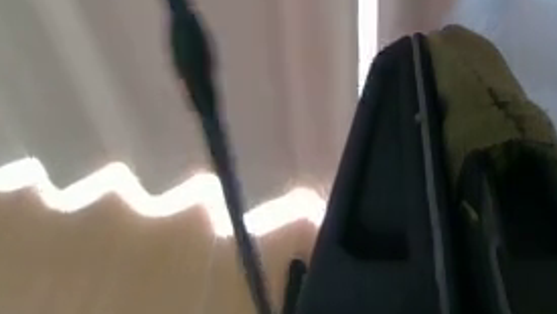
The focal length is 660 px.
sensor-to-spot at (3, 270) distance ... 138 centimetres
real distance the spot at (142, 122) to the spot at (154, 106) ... 6 centimetres
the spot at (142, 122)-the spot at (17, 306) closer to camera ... The spot at (142, 122)
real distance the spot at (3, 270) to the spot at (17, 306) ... 9 centimetres
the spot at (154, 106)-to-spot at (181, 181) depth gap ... 24 centimetres
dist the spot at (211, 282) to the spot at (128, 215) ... 23 centimetres
